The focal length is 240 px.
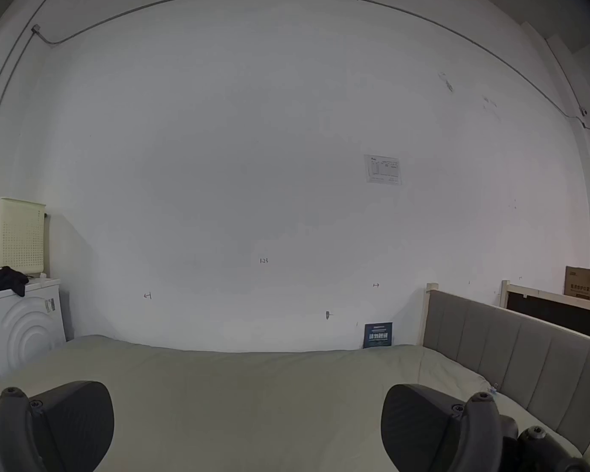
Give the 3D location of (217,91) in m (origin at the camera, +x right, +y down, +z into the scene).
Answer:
(-0.415, -0.880, 1.247)

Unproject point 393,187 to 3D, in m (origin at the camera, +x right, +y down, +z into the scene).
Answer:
(0.572, -0.286, 1.335)

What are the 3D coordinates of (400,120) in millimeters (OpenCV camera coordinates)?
(691, -738, 1376)

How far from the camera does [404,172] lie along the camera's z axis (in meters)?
1.351

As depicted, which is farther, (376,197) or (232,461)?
(376,197)

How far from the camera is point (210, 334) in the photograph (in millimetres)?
1147

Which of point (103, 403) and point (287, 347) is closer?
point (103, 403)

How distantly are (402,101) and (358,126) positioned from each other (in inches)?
17.04

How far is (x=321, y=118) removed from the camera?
4.297ft

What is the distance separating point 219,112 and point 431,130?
1.337 metres

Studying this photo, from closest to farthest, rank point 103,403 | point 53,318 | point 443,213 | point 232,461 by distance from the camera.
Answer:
point 103,403 < point 232,461 < point 53,318 < point 443,213

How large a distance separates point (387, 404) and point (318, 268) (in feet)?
3.871

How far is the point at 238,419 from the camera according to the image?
56.9 cm

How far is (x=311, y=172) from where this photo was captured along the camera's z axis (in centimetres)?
127.9

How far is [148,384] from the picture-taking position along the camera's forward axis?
2.176 feet

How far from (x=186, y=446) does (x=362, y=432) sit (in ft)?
1.623

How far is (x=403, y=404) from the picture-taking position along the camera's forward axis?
0.068 metres

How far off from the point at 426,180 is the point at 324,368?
1214 mm

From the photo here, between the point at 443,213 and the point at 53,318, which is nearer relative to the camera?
the point at 53,318

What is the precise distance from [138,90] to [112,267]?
3.803ft

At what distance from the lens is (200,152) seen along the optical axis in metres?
1.211

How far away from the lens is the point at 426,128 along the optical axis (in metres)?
1.397

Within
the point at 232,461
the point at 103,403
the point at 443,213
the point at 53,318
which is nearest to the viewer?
the point at 103,403
